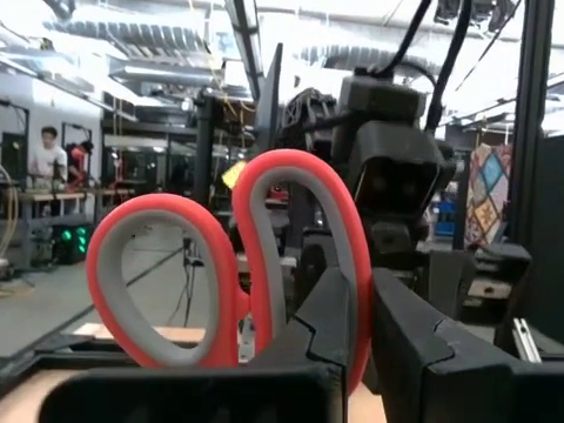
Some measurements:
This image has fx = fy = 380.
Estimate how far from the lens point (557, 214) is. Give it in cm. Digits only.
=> 289.9
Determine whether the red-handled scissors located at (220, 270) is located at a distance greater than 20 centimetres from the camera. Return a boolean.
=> False
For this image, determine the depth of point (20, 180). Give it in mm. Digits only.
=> 4186
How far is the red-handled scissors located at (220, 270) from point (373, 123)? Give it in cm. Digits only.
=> 15.3
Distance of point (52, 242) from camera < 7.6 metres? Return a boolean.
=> True
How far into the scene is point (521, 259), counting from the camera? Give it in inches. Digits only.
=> 8.3
